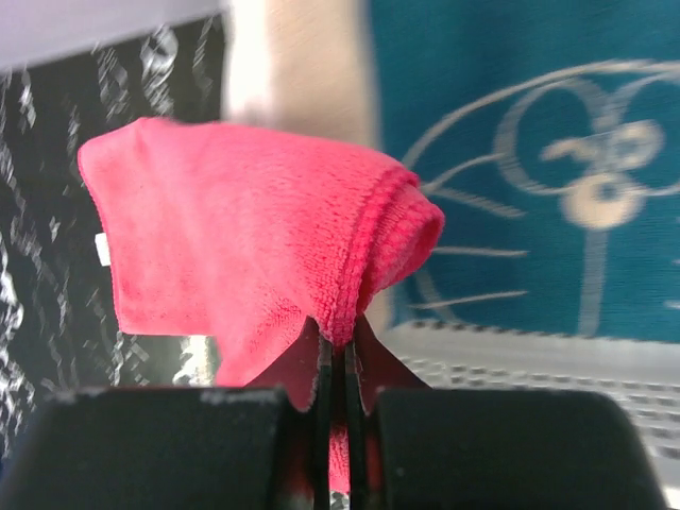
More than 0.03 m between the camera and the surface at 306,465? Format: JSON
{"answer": true}
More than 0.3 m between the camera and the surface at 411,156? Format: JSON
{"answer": false}
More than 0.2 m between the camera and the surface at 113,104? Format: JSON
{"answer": true}
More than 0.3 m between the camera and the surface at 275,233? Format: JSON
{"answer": false}
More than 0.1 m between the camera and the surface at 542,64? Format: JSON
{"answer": true}
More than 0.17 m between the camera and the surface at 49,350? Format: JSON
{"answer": true}
